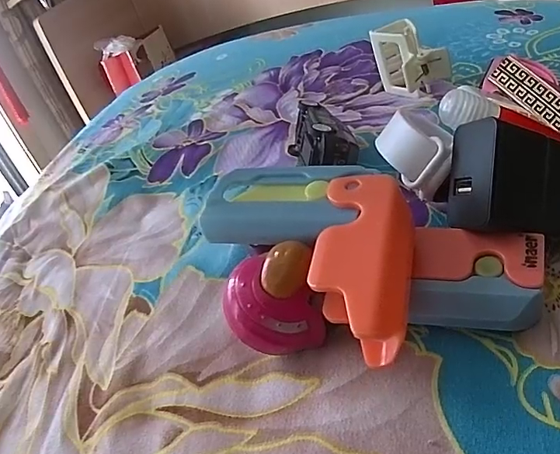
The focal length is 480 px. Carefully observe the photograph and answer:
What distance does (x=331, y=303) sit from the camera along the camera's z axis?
156 millimetres

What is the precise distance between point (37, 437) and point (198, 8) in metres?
1.630

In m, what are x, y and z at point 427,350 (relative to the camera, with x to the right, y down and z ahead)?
(0.051, 0.042, 0.155)

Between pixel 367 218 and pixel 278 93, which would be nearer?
pixel 367 218

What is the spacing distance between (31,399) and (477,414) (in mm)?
224

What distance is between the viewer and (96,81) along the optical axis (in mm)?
1432

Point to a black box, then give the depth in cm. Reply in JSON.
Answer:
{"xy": [521, 179], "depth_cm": 15.3}

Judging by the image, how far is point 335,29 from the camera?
0.477m

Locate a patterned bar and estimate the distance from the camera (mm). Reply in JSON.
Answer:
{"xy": [552, 105], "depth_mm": 216}

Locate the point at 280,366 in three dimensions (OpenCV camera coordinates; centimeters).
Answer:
(-0.1, 5.2, 17.6)

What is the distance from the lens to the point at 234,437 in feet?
0.526

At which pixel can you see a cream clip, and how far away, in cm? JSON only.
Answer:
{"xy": [405, 55], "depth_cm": 29.0}

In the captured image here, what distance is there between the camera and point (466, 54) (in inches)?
13.31

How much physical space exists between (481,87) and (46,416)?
32.2 centimetres

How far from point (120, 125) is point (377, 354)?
0.412 metres

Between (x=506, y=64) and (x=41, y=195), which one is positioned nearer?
(x=506, y=64)

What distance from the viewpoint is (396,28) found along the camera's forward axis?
305 millimetres

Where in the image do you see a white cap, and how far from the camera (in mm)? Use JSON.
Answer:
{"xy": [412, 144], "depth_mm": 189}

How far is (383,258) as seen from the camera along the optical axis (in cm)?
14.3

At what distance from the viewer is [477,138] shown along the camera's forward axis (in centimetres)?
16.3
